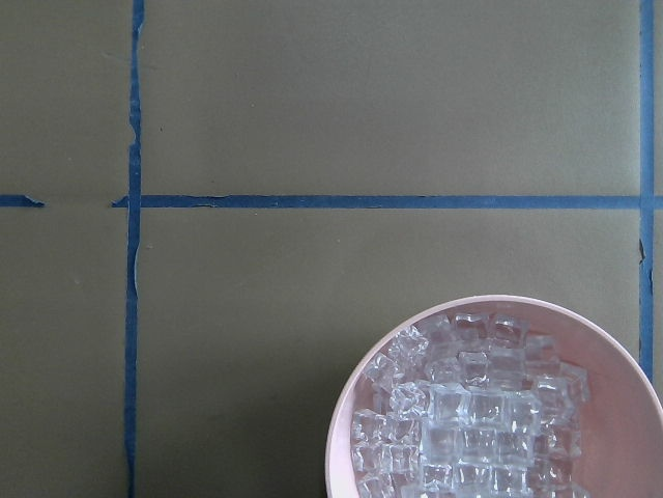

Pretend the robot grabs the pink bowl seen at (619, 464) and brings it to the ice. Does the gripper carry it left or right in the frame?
left
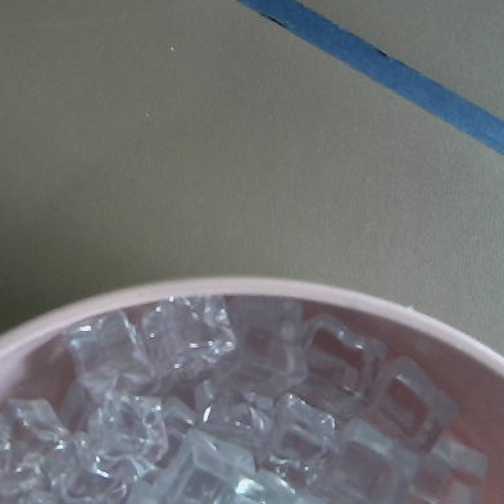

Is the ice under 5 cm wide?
yes
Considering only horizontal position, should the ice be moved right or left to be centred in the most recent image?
left
